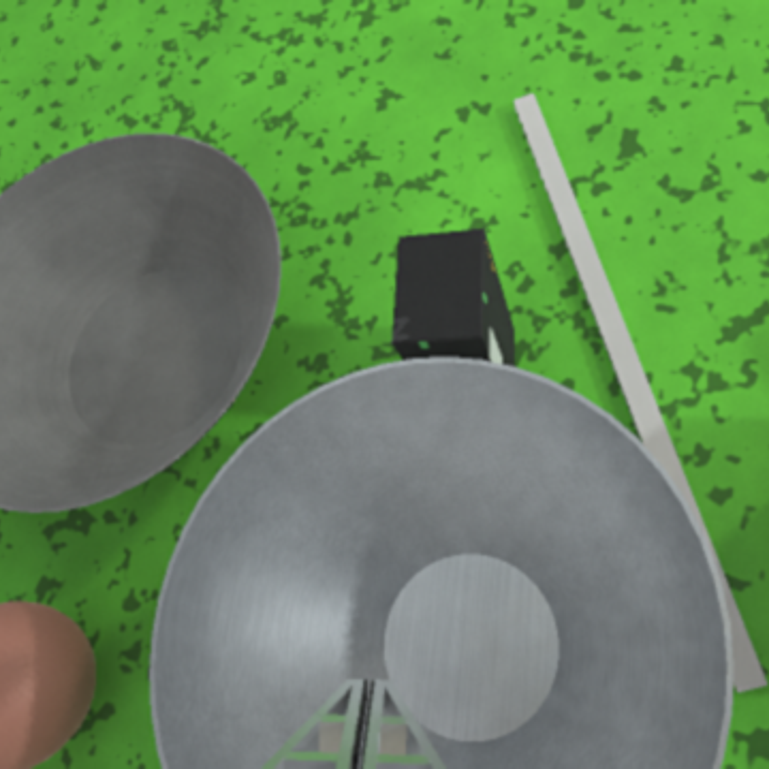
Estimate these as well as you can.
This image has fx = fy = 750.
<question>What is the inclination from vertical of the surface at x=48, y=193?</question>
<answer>35 degrees</answer>
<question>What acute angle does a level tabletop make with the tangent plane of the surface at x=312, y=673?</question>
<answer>55 degrees</answer>
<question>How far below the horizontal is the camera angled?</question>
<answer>63 degrees</answer>
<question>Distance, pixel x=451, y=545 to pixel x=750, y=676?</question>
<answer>11.9 centimetres</answer>
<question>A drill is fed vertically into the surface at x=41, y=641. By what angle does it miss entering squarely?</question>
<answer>64 degrees</answer>
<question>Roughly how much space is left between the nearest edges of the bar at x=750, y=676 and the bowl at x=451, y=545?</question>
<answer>4.1 centimetres</answer>
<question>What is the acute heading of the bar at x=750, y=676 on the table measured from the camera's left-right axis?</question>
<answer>78 degrees</answer>
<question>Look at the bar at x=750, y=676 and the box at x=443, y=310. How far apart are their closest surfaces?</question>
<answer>3.5 centimetres</answer>
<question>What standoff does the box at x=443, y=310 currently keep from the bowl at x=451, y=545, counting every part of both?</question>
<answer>0.8 centimetres</answer>
